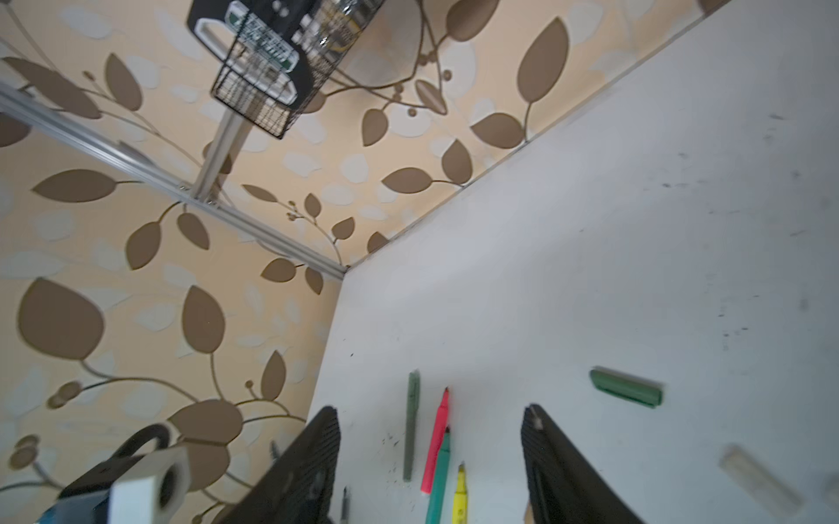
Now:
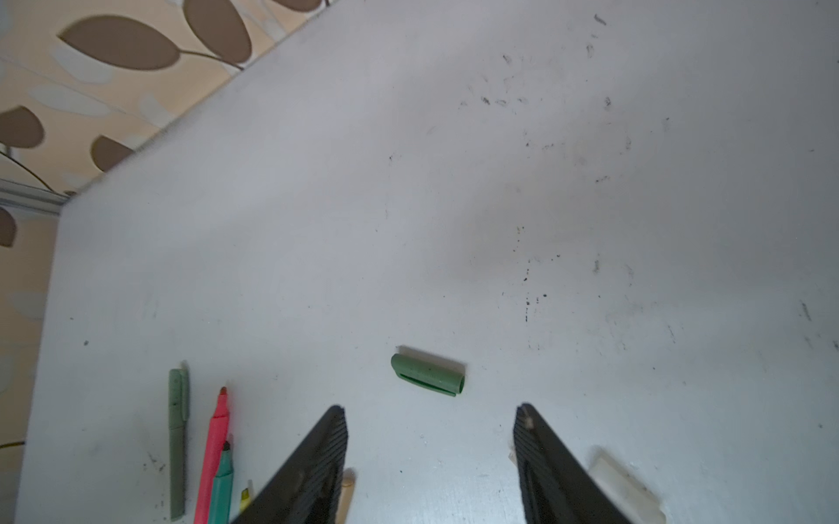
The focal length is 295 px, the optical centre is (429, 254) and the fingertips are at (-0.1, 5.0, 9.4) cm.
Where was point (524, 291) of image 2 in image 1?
[720, 325]
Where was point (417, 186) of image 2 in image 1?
[606, 249]
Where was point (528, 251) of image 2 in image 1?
[721, 293]
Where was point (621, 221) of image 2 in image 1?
[828, 265]
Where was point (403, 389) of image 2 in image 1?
[602, 398]
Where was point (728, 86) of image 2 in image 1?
out of view
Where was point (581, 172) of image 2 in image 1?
[773, 229]
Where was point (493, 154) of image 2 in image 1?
[676, 222]
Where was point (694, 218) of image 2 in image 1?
out of view
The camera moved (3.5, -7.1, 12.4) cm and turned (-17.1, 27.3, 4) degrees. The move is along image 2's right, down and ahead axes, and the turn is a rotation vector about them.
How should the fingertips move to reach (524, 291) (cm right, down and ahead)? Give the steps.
Match in image 1: (720, 325)
Lens distortion: small
Without the rotation = (720, 325) rotated by (17.1, -27.3, -4) degrees = (519, 217)
Parallax in y = 217 - 291 = -74 px
Pixels from centre = 217 - 254 = -37 px
Depth = (focal length * move down - pixels from centre * move ahead) / parallax = (295 * (-7.1) - (-37) * 12.4) / (-74) = (-2094.5 - (-458.8)) / (-74) = -1635.7 / (-74) = 22.1 cm
Right of the camera: about 7.0 cm
Down from the camera: about 2.6 cm
From the fingertips = (right, down, depth) - fingertips = (7.0, 2.6, 22.1) - (-0.1, 5.0, 9.4) = (7.1, -2.4, 12.7) cm
Between the fingers? no
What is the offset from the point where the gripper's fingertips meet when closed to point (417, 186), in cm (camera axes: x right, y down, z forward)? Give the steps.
Match in image 1: (606, 249)
Lens distortion: small
Without the rotation = (606, 249) rotated by (17.1, -27.3, -4) degrees = (448, 157)
Parallax in x = 448 - 417 = 31 px
Pixels from centre = 448 - 429 = 19 px
Depth = (focal length * move right - pixels from centre * move ahead) / parallax = (295 * 3.5 - 19 * 12.4) / 31 = (1032.5 - 235.6) / 31 = 796.9 / 31 = 25.7 cm
Right of the camera: about -1.1 cm
Down from the camera: about -5.6 cm
From the fingertips = (right, down, depth) - fingertips = (-1.1, -5.6, 25.7) - (-0.1, 5.0, 9.4) = (-1.0, -10.6, 16.3) cm
Between the fingers? no
